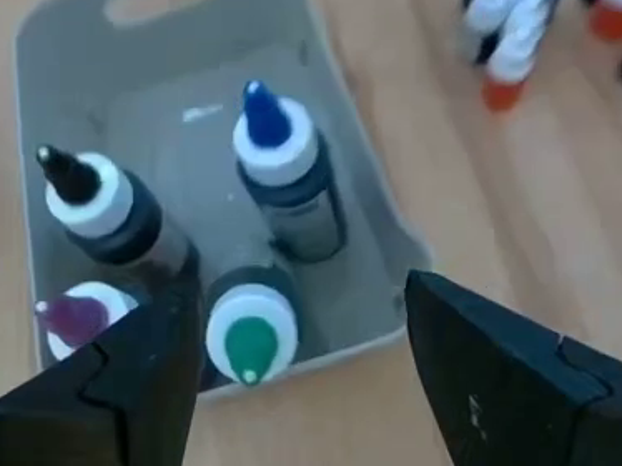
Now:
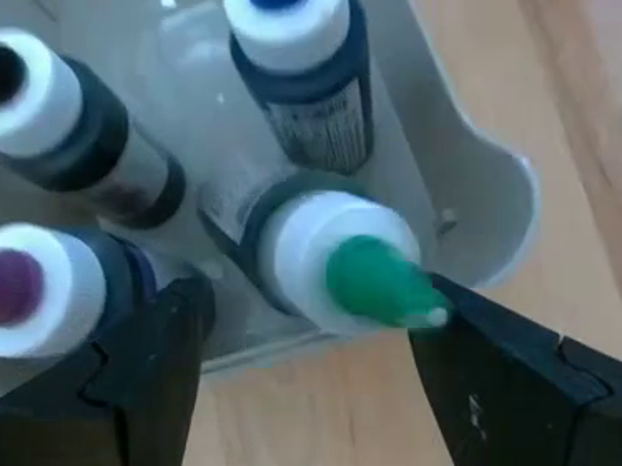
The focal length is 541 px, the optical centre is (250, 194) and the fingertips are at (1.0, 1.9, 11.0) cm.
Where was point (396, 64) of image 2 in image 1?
[361, 178]
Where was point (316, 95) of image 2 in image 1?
[296, 201]
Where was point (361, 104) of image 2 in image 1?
[332, 207]
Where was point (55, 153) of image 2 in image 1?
[110, 237]
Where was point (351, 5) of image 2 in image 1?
[319, 143]
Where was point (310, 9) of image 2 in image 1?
[288, 147]
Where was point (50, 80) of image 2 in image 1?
[115, 187]
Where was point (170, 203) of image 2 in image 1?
[187, 278]
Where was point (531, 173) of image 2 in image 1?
[431, 258]
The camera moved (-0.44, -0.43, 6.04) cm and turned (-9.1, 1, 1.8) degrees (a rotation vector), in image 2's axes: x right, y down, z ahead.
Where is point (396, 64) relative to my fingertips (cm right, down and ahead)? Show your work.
Match in image 1: (361, 178)
Lens distortion: small
With the camera's turn undone = (361, 178) rotated by (9.1, -1, -1.8) degrees = (351, 88)
Parallax in x = 351 - 396 = -45 px
Pixels from centre = 351 - 250 = 101 px
Depth = (focal length * move right - pixels from centre * move ahead) / parallax = (541 * (-0.44) - 101 * 6.04) / (-45) = (-238.04 - 610.04) / (-45) = -848.08 / (-45) = 18.8 cm
Right of the camera = (x - centre x) * depth / focal length = (396 - 250) * 18.8 / 541 = 5.1 cm
Down from the camera = (y - centre y) * depth / focal length = (64 - 194) * 18.8 / 541 = -4.5 cm
Offset = (right, down, depth) - fingertips = (5.1, -4.5, 18.8) - (1.0, 1.9, 11.0) = (4.1, -6.4, 7.8) cm
Would closing now pinch that exact spot? no
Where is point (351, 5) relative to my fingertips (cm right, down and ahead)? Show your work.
Match in image 1: (319, 143)
Lens distortion: small
With the camera's turn undone = (319, 143) rotated by (9.1, -1, -1.8) degrees = (308, 52)
Parallax in y = 52 - 5 = 47 px
Pixels from centre = 52 - 194 = -142 px
Depth = (focal length * move down - pixels from centre * move ahead) / parallax = (541 * (-0.43) - (-142) * 6.04) / 47 = (-232.63 - (-857.68)) / 47 = 625.05 / 47 = 13.3 cm
Right of the camera = (x - centre x) * depth / focal length = (351 - 250) * 13.3 / 541 = 2.5 cm
Down from the camera = (y - centre y) * depth / focal length = (5 - 194) * 13.3 / 541 = -4.6 cm
Offset = (right, down, depth) - fingertips = (2.5, -4.6, 13.3) - (1.0, 1.9, 11.0) = (1.5, -6.5, 2.3) cm
Would closing now pinch that exact spot? no
